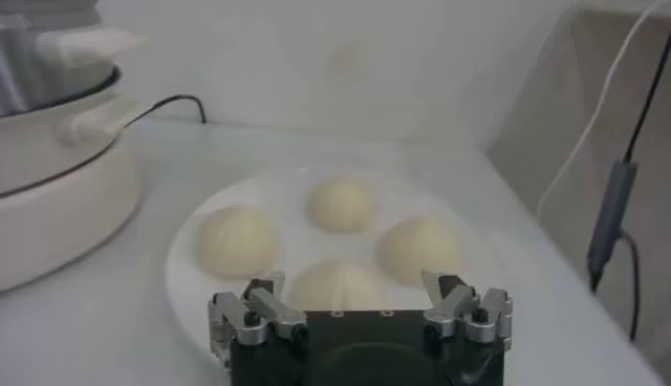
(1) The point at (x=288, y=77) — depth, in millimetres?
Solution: Approximately 587 millimetres
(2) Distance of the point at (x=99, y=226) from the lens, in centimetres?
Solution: Approximately 34.0 centimetres
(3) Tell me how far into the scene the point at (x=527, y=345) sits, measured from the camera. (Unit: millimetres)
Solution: Approximately 296 millimetres
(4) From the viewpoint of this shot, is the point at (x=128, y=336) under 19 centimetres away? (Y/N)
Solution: N
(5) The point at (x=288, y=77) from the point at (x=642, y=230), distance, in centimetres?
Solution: Approximately 63.5 centimetres
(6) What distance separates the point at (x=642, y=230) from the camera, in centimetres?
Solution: Approximately 55.6 centimetres
